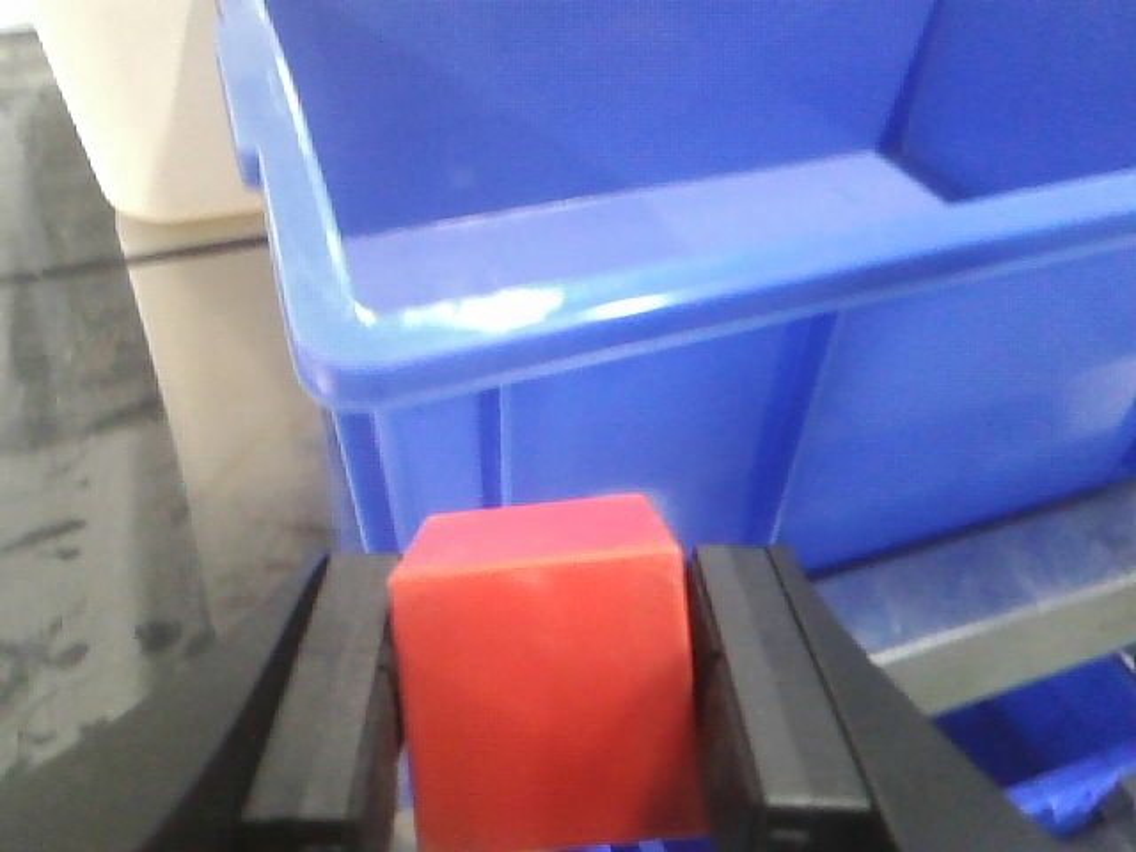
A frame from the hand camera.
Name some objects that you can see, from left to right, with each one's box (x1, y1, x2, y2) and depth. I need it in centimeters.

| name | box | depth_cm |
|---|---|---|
| beige plastic container | [32, 0, 261, 224] | 49.3 |
| blue plastic bin | [220, 0, 1136, 568] | 23.7 |

